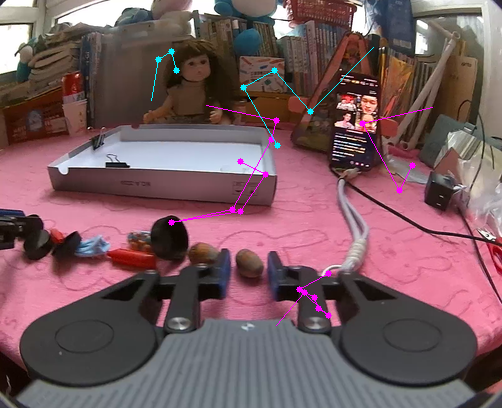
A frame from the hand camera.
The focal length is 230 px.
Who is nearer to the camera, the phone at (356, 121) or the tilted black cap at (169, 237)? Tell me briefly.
Going with the tilted black cap.
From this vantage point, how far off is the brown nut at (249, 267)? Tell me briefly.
15.8 cm, roughly.
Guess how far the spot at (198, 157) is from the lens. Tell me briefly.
It's roughly 36.1 cm from the lens.
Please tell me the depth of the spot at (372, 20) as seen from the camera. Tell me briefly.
Its depth is about 48.7 cm.
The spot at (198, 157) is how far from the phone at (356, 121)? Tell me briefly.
That's roughly 26.5 cm.
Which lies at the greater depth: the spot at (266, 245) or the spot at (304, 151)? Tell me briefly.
I think the spot at (304, 151).
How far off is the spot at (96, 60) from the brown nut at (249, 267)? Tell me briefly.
I'd say 69.6 cm.
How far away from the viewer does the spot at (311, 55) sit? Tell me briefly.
It's about 53.3 cm away.
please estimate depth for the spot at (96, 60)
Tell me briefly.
It's roughly 47.2 cm from the lens.
